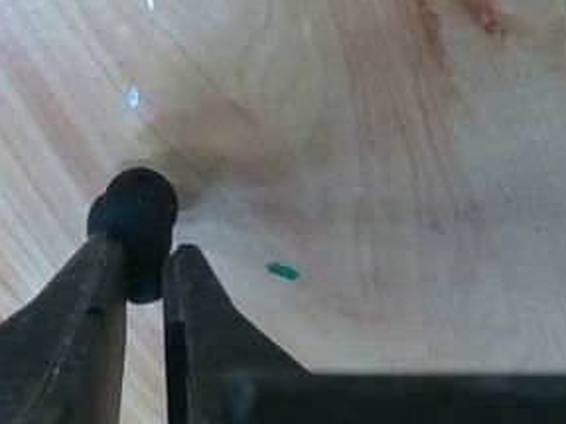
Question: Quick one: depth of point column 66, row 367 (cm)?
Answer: around 8.9 cm

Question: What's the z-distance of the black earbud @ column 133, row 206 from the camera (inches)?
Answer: around 5.9 in

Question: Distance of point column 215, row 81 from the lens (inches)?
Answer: around 5.4 in

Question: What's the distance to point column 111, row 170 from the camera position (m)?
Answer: around 0.159 m

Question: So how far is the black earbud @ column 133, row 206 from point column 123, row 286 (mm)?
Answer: around 14 mm

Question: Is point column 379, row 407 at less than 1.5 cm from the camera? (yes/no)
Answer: no

